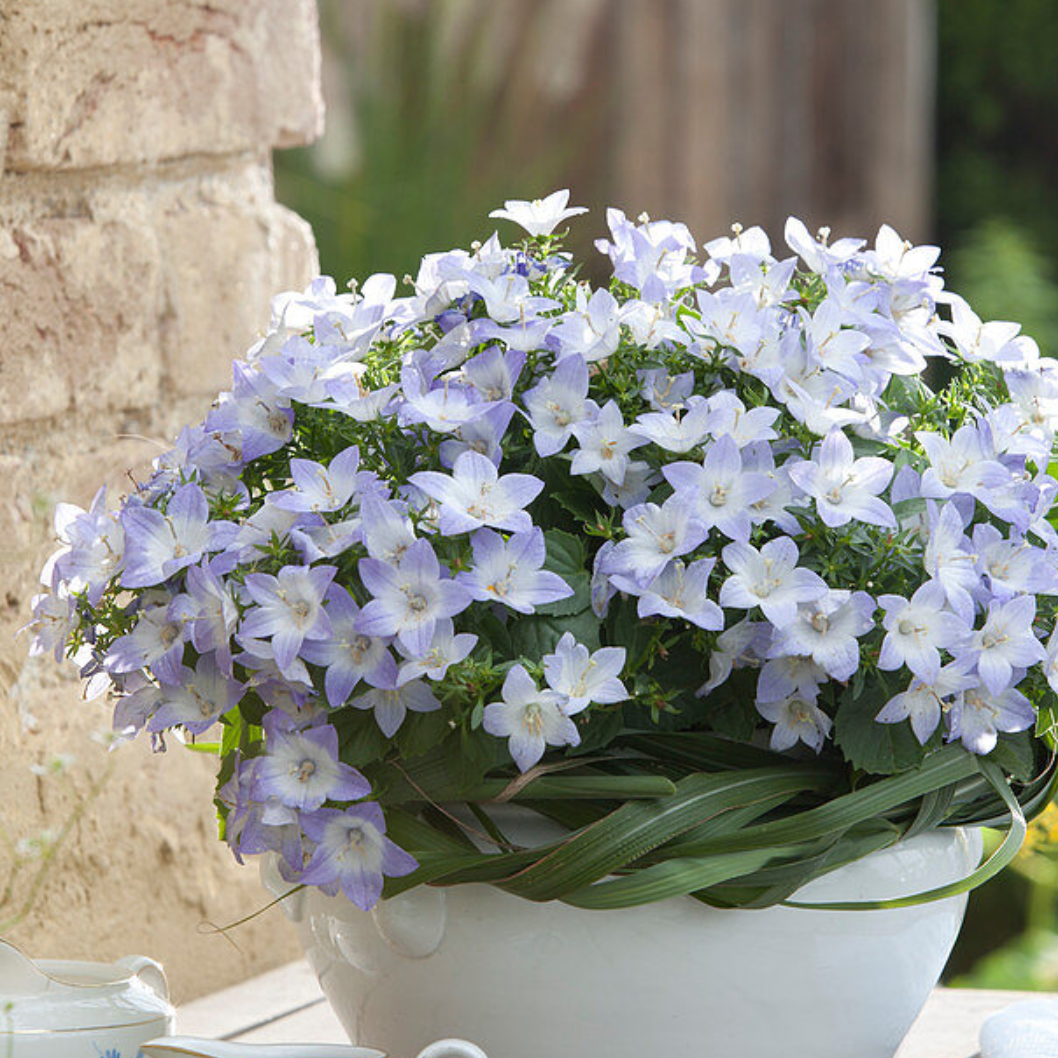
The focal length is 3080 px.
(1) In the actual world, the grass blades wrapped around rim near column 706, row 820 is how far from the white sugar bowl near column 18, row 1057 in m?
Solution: ~0.276 meters
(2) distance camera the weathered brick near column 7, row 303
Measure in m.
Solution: ~1.428 meters
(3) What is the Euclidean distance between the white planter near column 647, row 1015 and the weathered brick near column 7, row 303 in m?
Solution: ~0.489 meters
